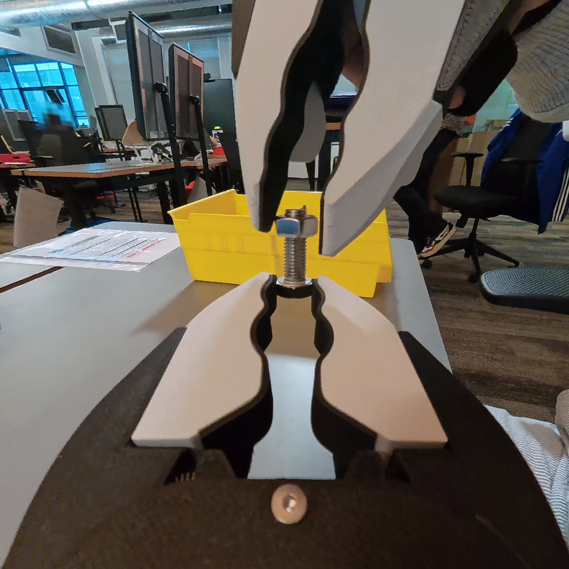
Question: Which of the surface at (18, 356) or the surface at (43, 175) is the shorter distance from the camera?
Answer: That would be the surface at (18, 356).

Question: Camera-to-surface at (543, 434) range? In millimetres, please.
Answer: Looks like 277 millimetres.

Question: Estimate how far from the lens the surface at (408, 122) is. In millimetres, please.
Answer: 88 millimetres or so.

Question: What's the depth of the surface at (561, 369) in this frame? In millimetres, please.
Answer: That's 1284 millimetres.

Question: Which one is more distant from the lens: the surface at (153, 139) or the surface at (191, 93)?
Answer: The surface at (191, 93) sits farther back.

